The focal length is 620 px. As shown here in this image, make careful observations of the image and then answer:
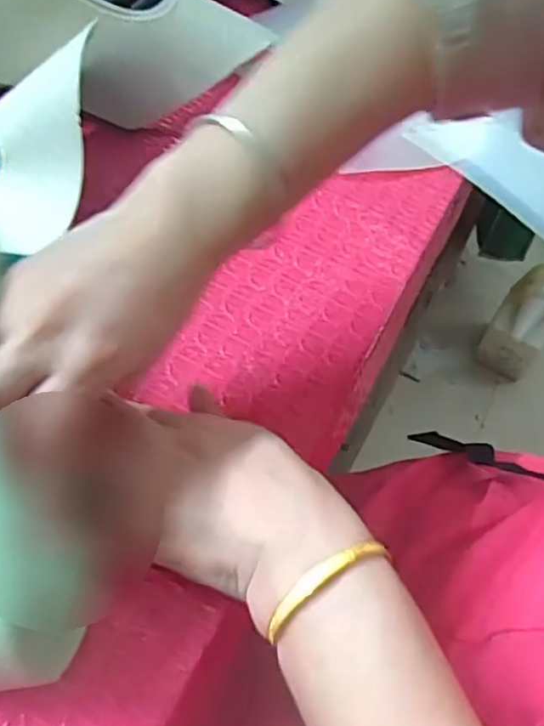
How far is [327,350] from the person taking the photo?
33.8 cm

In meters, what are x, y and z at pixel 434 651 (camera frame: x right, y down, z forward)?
(0.052, 0.093, 0.199)

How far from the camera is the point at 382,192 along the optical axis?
0.417m

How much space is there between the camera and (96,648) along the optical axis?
0.786ft

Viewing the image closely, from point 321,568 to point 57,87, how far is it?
306mm

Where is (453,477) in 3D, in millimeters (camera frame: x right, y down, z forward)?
(131, 83, 453)

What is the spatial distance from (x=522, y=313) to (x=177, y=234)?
43.40 inches

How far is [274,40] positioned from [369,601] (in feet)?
1.287

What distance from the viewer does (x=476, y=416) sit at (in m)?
1.286

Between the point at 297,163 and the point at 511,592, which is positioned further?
the point at 511,592

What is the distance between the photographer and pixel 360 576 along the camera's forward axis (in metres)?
0.209

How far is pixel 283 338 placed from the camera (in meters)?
0.340

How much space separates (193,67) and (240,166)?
23.9cm

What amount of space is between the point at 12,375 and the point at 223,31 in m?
0.329

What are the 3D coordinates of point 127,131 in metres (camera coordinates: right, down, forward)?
(-0.103, -0.164, 0.438)

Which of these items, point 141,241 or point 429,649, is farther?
point 141,241

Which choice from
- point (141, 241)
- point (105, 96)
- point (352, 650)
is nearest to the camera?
point (352, 650)

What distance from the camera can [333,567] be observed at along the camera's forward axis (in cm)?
21.0

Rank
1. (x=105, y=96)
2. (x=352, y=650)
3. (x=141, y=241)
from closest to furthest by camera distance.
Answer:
(x=352, y=650)
(x=141, y=241)
(x=105, y=96)

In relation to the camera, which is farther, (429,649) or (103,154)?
(103,154)

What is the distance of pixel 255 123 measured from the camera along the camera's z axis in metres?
0.243

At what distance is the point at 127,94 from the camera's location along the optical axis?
1.411 ft

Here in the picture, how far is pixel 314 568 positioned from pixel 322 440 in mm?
101
